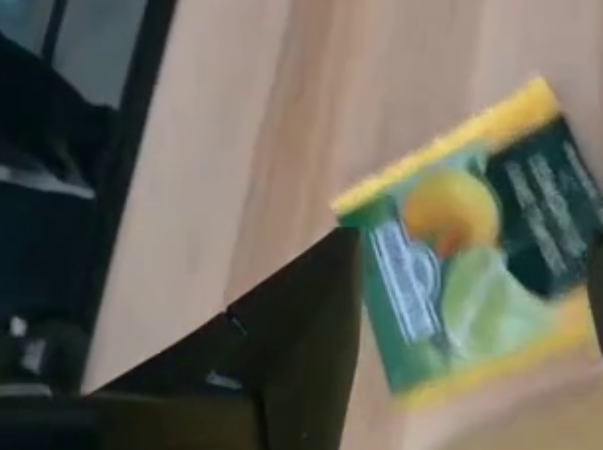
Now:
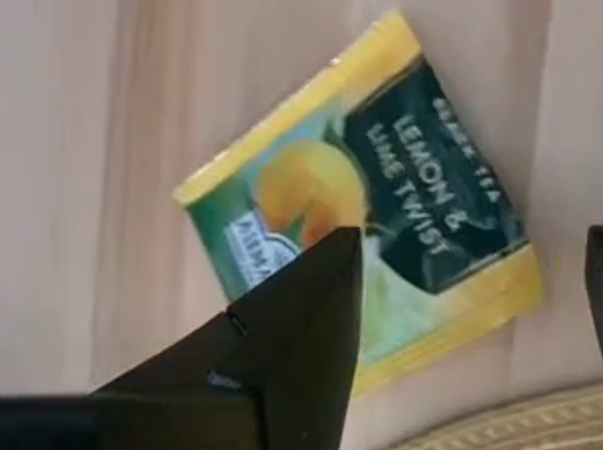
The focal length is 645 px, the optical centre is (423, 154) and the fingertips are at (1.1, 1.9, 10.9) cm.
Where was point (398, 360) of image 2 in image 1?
[510, 360]
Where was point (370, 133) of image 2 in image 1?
[508, 168]
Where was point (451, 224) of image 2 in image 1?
[568, 243]
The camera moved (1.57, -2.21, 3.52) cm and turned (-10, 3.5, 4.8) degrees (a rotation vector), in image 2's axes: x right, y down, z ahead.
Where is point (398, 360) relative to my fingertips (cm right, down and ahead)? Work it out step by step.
Same point in image 1: (510, 360)
Lens distortion: small
With the camera's turn undone = (510, 360) rotated by (10, -3.5, -4.8) degrees = (479, 235)
Disparity in y = 235 − 360 = -125 px
Pixels from centre = 235 − 154 = 81 px
Depth = (focal length × move down − pixels from centre × move ahead) ÷ disparity = (645 × (-2.21) − 81 × 3.52) ÷ (-125) = (-1425.45 − 285.12) ÷ (-125) = -1710.57 ÷ (-125) = 13.7 cm
Right of the camera = (x − centre x) × depth ÷ focal length = (398 − 423) × 13.7 ÷ 645 = -0.5 cm
Down from the camera = (y − centre y) × depth ÷ focal length = (360 − 154) × 13.7 ÷ 645 = 4.4 cm
From the fingertips = (right, down, depth) − fingertips = (-0.5, 4.4, 13.7) − (1.1, 1.9, 10.9) = (-1.6, 2.5, 2.8) cm
Between the fingers? no
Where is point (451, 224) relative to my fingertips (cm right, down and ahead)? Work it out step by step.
Same point in image 1: (568, 243)
Lens distortion: small
With the camera's turn undone = (568, 243) rotated by (10, -3.5, -4.8) degrees = (528, 119)
Disparity in y = 119 − 224 = -105 px
Pixels from centre = 119 − 154 = -35 px
Depth = (focal length × move down − pixels from centre × move ahead) ÷ disparity = (645 × (-2.21) − (-35) × 3.52) ÷ (-105) = (-1425.45 − (-123.2)) ÷ (-105) = -1302.25 ÷ (-105) = 12.4 cm
Right of the camera = (x − centre x) × depth ÷ focal length = (451 − 423) × 12.4 ÷ 645 = 0.5 cm
Down from the camera = (y − centre y) × depth ÷ focal length = (224 − 154) × 12.4 ÷ 645 = 1.3 cm
From the fingertips = (right, down, depth) − fingertips = (0.5, 1.3, 12.4) − (1.1, 1.9, 10.9) = (-0.6, -0.6, 1.5) cm
Between the fingers? no
